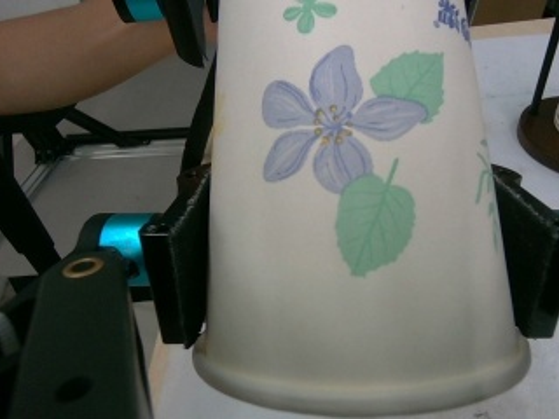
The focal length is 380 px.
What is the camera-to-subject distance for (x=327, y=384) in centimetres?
6.2

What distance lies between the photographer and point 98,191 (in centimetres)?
155.2

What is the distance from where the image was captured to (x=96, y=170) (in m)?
1.655

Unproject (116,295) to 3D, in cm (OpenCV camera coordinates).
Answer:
(-2.6, 1.4, 6.4)

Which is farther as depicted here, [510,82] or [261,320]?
[510,82]

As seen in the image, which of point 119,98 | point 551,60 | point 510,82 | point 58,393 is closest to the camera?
point 58,393

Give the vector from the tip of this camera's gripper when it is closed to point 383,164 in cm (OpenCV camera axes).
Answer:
(0.0, -1.5, -4.2)

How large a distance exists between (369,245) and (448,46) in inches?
1.73

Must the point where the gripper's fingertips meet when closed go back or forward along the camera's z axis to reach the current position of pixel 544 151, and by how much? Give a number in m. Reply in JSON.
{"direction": "forward", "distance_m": 0.162}

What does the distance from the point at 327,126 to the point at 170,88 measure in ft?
7.174

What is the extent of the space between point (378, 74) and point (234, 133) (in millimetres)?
31

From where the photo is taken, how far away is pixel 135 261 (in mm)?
80

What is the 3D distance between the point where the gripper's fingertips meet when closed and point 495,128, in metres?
0.276

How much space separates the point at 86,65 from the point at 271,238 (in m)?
0.322

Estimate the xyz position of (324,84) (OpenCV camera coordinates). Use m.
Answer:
(0.009, -0.024, 0.072)

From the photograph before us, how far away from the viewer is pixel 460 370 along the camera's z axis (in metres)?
0.062

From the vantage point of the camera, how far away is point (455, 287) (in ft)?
0.216

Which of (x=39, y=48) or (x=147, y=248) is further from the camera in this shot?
(x=39, y=48)

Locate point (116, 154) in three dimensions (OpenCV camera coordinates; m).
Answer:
(-0.703, -0.239, 1.714)

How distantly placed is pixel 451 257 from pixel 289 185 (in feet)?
0.107

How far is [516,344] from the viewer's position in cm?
7.1

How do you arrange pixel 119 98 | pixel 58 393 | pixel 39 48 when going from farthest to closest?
1. pixel 119 98
2. pixel 39 48
3. pixel 58 393

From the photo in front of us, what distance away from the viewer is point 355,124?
0.233 feet

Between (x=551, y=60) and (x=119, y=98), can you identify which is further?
(x=119, y=98)

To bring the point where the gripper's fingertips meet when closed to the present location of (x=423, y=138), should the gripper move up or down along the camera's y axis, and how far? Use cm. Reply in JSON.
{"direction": "up", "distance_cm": 2.0}

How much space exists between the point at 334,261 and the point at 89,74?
0.336m

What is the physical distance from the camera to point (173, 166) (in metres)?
1.582
